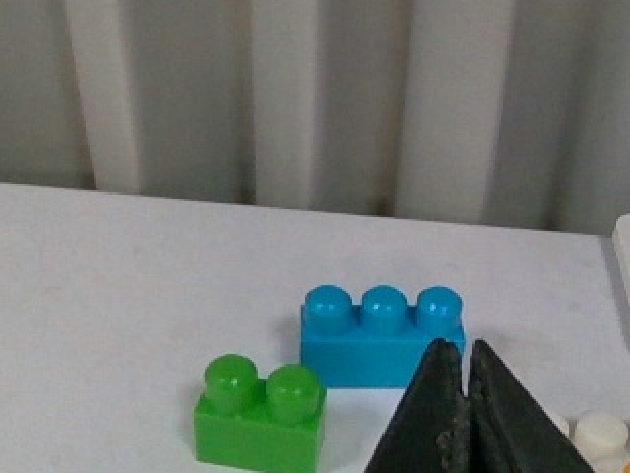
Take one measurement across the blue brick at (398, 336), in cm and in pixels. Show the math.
Actual span ≈ 9.4 cm
Endpoints: (301, 336), (465, 336)
Apparent span = 465 - 301 = 164 px
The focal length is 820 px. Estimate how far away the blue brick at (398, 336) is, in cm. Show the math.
Distance = focal length · actual span / apparent span = 820 · 9.4 / 164 = 47.0 cm
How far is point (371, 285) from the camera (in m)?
0.581
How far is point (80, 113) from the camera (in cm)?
69.1
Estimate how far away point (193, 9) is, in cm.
63.7
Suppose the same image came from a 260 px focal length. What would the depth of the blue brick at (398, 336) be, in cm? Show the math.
Distance = focal length · actual span / apparent span = 260 · 9.4 / 164 = 14.9 cm
